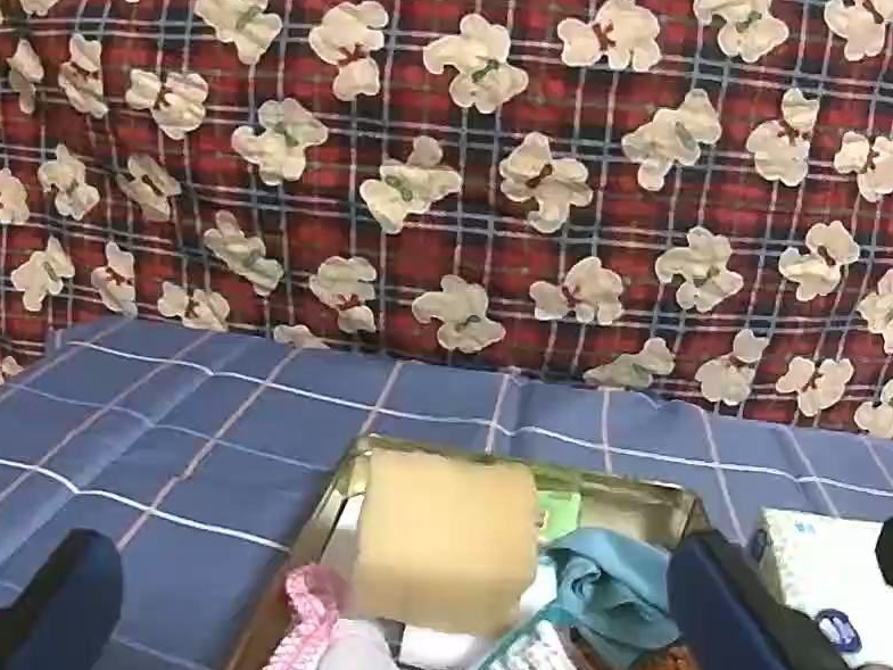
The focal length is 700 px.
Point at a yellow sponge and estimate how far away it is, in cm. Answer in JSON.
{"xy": [446, 552], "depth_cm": 22.7}
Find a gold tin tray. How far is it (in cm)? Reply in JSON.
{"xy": [648, 511], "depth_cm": 36.1}
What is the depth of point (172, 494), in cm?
38.6
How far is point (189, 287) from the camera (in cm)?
62.0
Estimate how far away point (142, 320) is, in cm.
62.5
